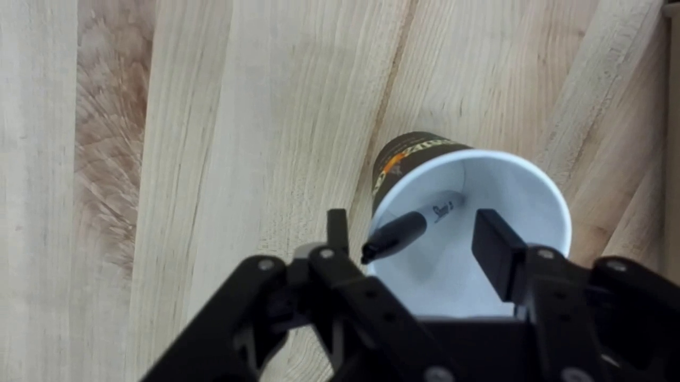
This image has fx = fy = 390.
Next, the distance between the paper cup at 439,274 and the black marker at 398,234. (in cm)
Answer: Approx. 7.5 centimetres.
